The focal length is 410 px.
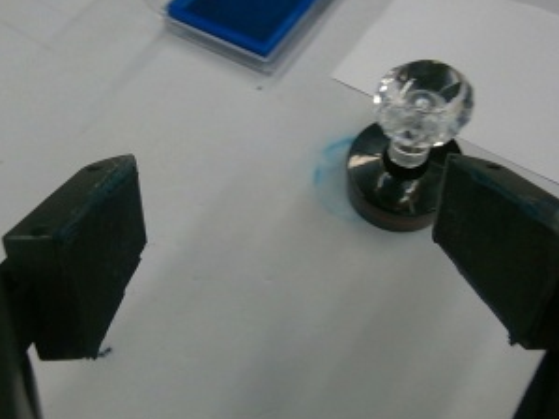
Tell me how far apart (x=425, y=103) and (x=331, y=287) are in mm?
91

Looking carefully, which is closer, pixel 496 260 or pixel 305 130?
pixel 496 260

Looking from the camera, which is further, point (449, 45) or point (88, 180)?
point (449, 45)

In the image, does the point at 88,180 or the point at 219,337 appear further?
the point at 219,337

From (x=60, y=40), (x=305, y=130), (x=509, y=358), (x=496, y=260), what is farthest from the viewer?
(x=60, y=40)

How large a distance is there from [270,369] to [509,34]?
228 millimetres

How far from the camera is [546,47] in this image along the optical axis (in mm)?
230

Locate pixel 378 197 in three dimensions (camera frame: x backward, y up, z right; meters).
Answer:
(-0.186, 0.006, 0.045)

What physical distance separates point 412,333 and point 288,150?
0.364ft

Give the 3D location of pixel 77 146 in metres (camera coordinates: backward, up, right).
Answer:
(-0.242, 0.038, -0.123)

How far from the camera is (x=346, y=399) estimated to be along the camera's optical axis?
0.558ft

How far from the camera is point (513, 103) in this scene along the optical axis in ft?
0.715

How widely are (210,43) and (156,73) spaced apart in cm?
4.0

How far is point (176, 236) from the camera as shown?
210 mm

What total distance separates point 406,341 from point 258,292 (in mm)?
69

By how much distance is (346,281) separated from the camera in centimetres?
19.0

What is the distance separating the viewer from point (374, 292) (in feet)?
0.613

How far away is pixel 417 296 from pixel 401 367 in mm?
32

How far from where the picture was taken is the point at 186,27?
0.258 metres

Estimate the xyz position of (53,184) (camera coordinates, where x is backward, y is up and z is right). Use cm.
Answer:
(-23.3, 1.5, -13.2)

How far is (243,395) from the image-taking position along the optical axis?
0.575 feet

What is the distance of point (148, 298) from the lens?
198mm

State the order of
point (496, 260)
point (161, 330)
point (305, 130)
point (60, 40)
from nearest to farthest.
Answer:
point (496, 260)
point (161, 330)
point (305, 130)
point (60, 40)
